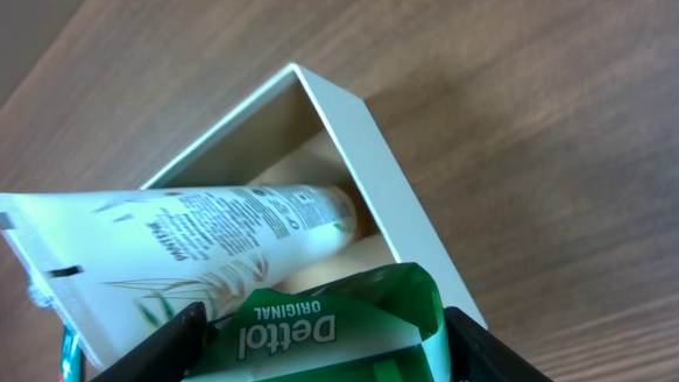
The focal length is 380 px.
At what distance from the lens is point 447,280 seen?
23.4cm

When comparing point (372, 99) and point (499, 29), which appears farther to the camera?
point (372, 99)

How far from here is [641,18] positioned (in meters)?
0.218

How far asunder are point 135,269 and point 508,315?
0.227 metres

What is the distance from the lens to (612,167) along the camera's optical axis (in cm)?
22.6

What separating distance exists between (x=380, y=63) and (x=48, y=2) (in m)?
0.402

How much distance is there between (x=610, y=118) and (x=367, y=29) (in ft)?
0.569

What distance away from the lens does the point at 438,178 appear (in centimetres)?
26.8

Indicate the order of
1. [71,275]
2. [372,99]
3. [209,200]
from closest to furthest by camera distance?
[71,275], [209,200], [372,99]

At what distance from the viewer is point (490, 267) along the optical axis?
256mm

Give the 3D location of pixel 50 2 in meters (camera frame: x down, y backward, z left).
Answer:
(-0.214, -0.416, 0.329)

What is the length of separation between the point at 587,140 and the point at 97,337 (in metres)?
0.263

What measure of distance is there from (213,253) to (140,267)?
0.091ft

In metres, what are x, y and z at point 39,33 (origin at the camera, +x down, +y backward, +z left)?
(-0.190, -0.441, 0.363)

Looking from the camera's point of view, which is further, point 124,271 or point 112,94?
point 112,94

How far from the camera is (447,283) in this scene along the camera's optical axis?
23.0cm

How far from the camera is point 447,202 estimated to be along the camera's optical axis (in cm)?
26.6

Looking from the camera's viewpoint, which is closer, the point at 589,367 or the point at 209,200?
the point at 209,200

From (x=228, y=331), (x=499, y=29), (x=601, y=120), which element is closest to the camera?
(x=228, y=331)

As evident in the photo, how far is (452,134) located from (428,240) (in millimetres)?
78

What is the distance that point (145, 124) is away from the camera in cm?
39.4

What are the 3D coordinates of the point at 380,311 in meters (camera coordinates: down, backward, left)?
(0.025, -0.077, -0.008)

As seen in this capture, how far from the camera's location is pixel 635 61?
219 mm
